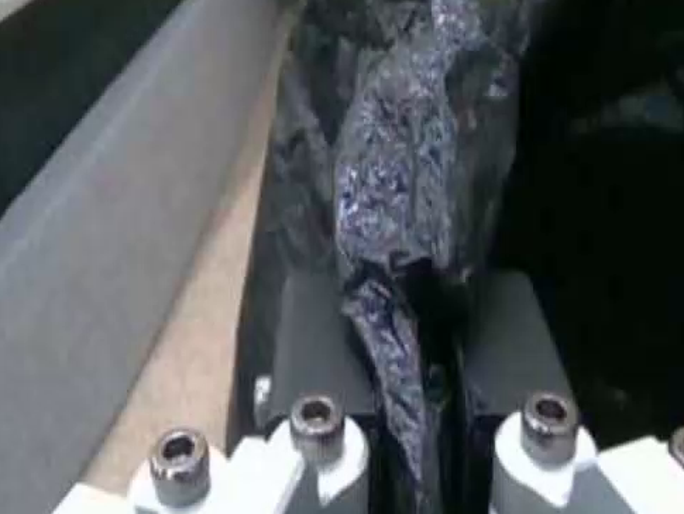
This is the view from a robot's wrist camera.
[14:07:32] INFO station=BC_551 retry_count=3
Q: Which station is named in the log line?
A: BC_551
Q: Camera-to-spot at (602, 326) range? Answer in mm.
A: approx. 211 mm
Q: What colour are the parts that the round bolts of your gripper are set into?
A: They are white.
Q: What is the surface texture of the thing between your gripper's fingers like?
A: Crinkled and shiny
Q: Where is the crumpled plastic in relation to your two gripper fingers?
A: Between the two fingers
